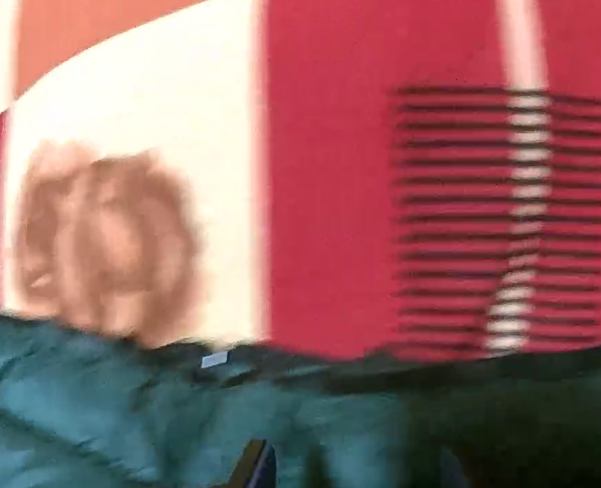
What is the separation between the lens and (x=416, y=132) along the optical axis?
0.186 meters

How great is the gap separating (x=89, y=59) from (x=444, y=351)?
0.960 feet

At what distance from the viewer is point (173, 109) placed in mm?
228

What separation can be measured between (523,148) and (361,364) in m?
0.127

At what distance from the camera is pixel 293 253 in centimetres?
20.9

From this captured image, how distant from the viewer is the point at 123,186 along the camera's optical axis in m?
0.244

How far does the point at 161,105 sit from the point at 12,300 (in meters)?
0.212

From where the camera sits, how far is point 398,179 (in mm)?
190

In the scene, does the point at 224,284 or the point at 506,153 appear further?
the point at 224,284

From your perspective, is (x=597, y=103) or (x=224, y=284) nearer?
(x=597, y=103)

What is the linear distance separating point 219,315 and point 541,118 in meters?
0.192

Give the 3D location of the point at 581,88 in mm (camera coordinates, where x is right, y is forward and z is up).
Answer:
(126, 159, 83)

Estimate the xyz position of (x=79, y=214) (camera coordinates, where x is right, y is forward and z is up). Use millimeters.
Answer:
(-149, 259, 27)

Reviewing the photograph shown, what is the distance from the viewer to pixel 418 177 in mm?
187

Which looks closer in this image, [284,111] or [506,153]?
[506,153]

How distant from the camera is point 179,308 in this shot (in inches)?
9.22

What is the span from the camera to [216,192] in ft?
0.730

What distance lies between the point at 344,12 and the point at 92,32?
0.588 ft

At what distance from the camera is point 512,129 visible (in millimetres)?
172

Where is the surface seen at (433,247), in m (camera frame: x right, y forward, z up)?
(0.060, 0.187, -0.001)

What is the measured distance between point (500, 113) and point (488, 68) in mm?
23
